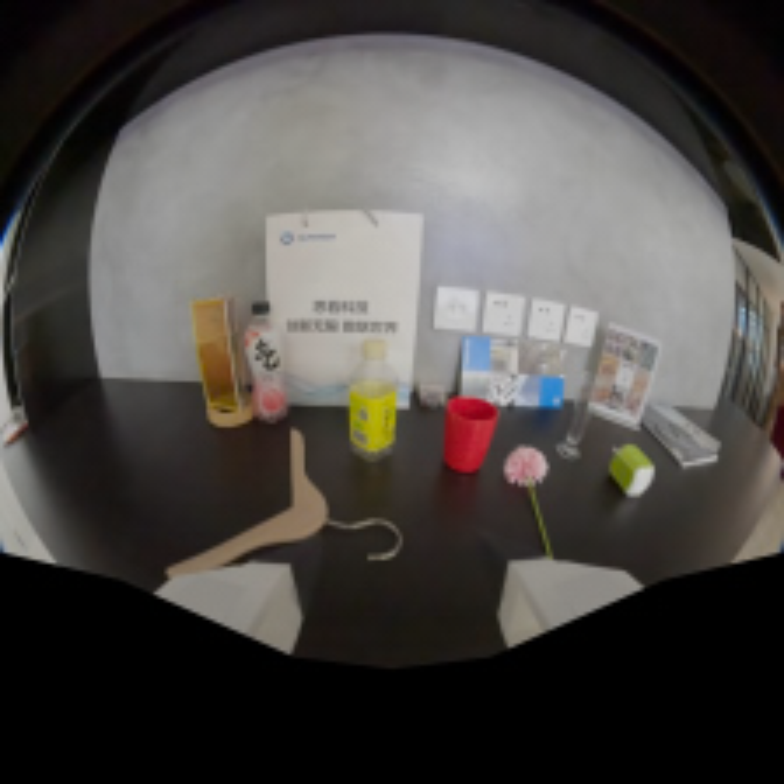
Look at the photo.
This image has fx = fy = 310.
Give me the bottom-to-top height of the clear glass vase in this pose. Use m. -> 0.135 meters.
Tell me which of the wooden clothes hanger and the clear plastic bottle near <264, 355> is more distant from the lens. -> The clear plastic bottle.
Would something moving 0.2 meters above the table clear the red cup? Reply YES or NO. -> YES.
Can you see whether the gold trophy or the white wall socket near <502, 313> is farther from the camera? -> The white wall socket.
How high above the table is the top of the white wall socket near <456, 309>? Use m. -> 0.217 meters.
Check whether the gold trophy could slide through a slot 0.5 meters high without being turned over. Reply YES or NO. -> YES.
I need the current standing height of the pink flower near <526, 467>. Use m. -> 0.042 meters.
